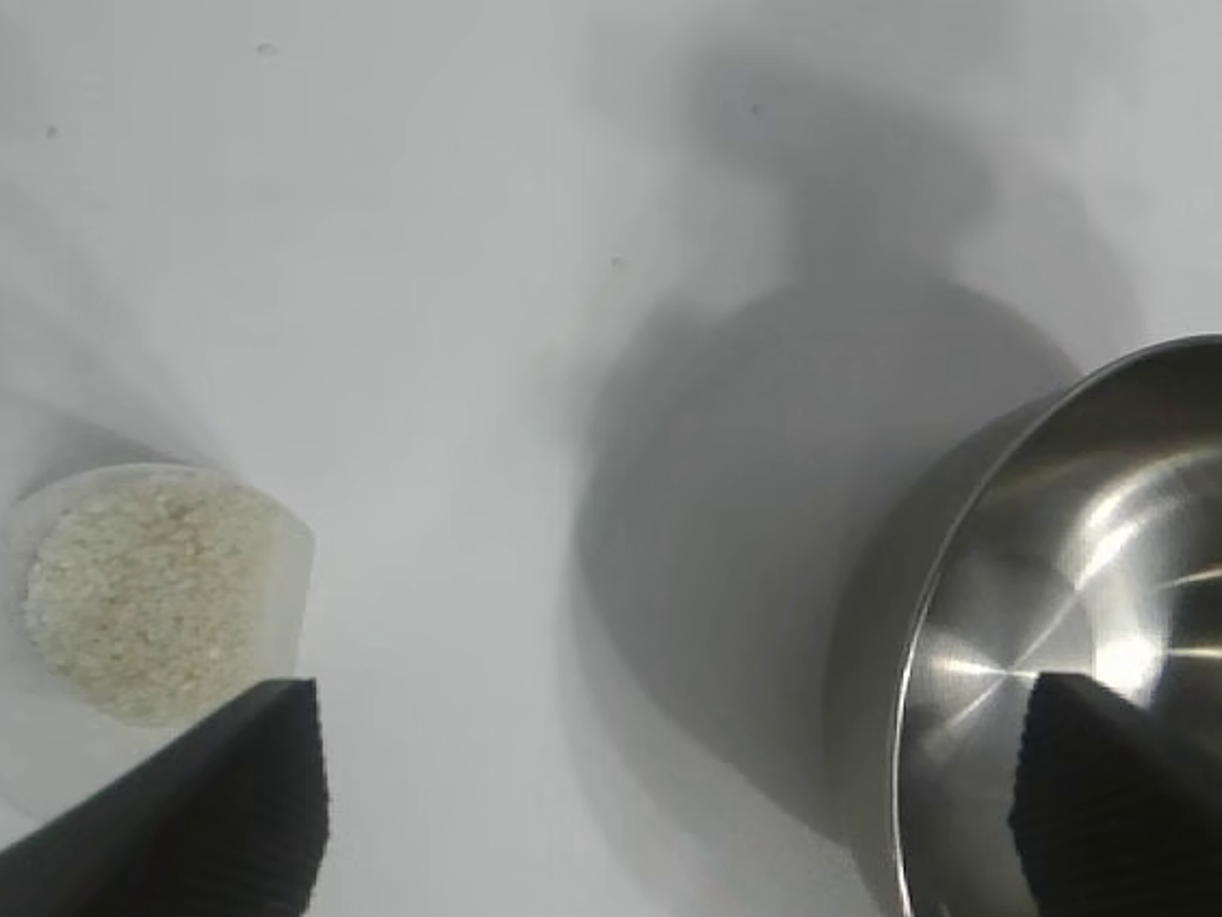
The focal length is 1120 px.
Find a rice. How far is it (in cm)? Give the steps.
Position in the image: (152, 590)
Endpoints: (131, 722), (160, 471)
Apparent size = sqrt((160 - 131)^2 + (722 - 471)^2) = 253 px
Actual size ≈ 6.3 cm
Depth = focal length * actual size / apparent size = 1120 * 6.3 / 253 = 27.9 cm
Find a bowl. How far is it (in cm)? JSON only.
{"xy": [1147, 649], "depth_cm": 37.8}
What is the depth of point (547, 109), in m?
0.319
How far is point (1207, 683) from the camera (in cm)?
37.1
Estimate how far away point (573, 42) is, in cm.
32.1
